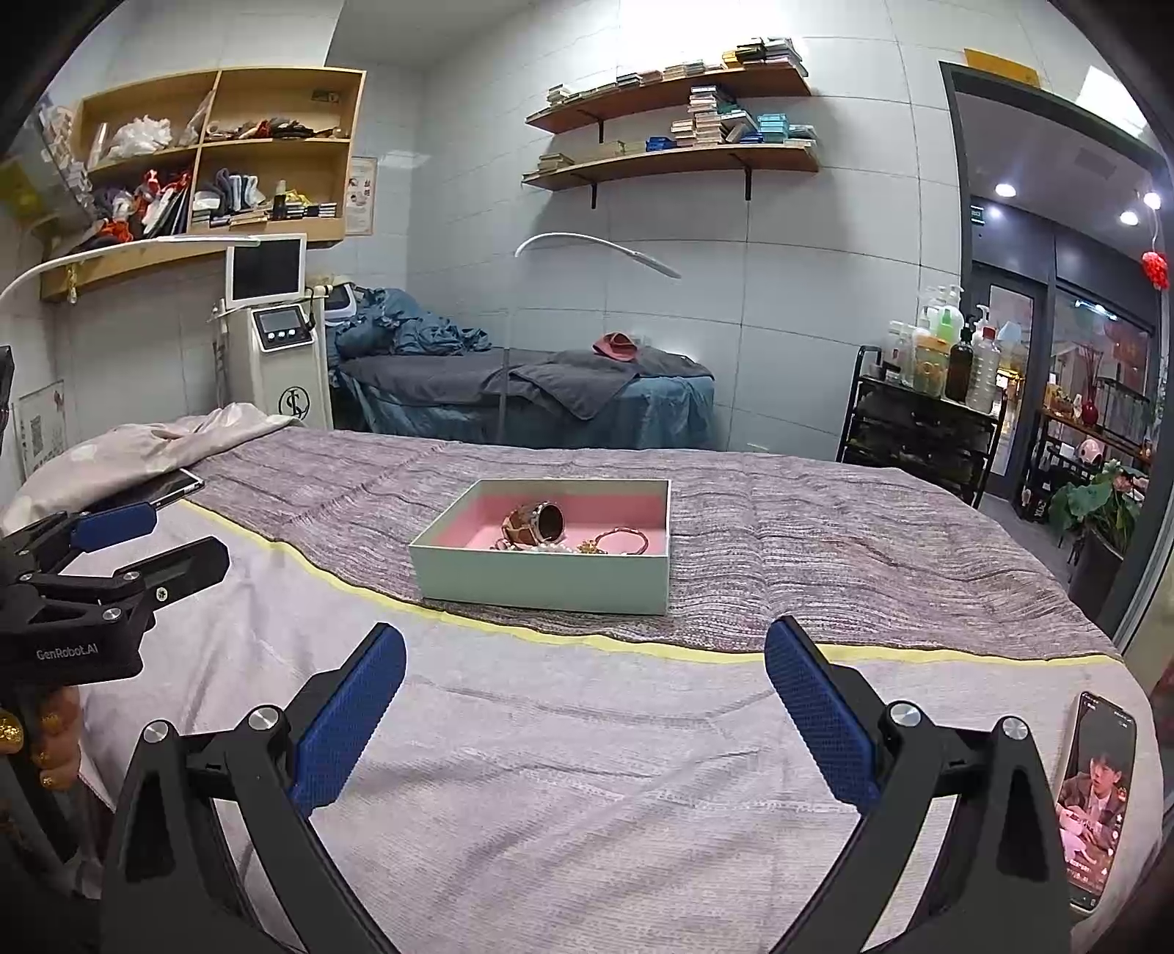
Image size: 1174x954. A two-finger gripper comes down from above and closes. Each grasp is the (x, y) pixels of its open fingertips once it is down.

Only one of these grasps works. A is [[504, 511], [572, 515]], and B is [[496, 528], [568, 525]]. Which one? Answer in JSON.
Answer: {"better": "B", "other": "misses"}

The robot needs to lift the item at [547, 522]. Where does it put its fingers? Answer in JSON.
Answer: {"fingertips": [[515, 523], [556, 545]]}

